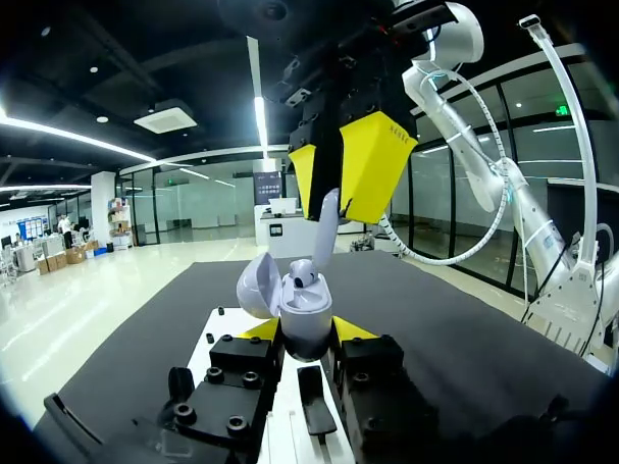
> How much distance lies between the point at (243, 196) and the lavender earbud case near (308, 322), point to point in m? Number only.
5.2
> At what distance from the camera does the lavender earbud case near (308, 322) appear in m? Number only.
0.1
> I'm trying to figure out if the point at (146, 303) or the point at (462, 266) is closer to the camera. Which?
point at (146, 303)
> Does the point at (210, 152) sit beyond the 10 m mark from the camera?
no
